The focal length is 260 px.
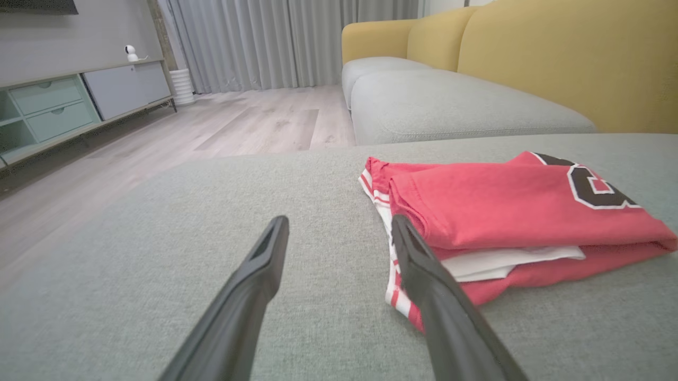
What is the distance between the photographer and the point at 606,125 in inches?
24.68

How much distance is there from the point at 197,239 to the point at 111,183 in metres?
1.414

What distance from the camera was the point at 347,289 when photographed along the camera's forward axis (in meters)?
0.185

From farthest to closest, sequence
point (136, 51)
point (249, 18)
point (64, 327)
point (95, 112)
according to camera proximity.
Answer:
point (249, 18)
point (136, 51)
point (95, 112)
point (64, 327)

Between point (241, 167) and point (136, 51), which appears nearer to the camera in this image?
point (241, 167)

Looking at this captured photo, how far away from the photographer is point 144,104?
7.004 feet

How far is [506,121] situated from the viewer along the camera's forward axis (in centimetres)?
60.3

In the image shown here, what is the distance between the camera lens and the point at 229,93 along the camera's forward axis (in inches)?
131.85

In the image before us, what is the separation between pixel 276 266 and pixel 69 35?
288.6 cm

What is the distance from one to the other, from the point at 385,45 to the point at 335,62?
1.051m

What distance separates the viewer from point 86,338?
169 mm

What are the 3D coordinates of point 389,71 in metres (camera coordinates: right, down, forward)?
(0.265, -0.686, 1.345)

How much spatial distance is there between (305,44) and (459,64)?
2428 millimetres

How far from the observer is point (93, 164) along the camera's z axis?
1474mm

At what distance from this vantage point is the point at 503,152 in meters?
0.351

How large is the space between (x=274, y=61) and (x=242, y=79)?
1.671ft

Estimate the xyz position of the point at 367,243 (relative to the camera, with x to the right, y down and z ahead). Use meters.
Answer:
(0.025, 0.035, 0.220)

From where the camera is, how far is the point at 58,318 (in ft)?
0.602

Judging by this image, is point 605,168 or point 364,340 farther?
point 605,168

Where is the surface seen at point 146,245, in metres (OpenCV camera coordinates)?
(-0.186, 0.042, 0.244)

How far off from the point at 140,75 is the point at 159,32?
33.97 inches

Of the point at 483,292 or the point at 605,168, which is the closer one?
the point at 483,292

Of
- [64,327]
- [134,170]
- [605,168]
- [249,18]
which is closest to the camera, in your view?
[64,327]
